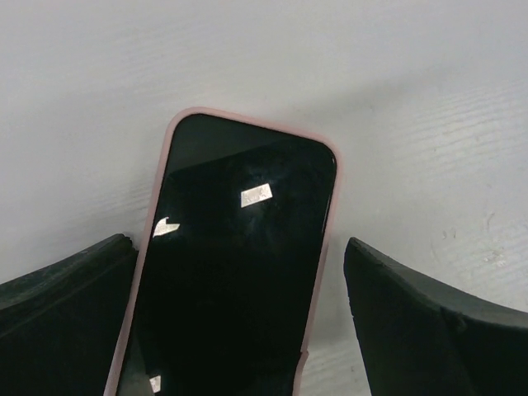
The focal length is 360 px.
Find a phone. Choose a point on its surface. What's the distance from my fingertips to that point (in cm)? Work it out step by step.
Where the fingertips would meet: at (236, 243), depth ≈ 14.9 cm
Phone: at (220, 313), depth ≈ 14.7 cm
Ahead = object depth − fingertip depth = 14.7 − 14.9 = -0.2 cm
Right of the fingertips ≈ -0.6 cm
Down from the fingertips ≈ 2.9 cm
Total distance = √(ahead² + right² + down²) = √((-0.2)² + (-0.6)² + 2.9²) = 3.0 cm
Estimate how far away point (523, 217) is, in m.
0.170
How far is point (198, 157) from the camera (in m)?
0.145
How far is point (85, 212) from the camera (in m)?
0.150
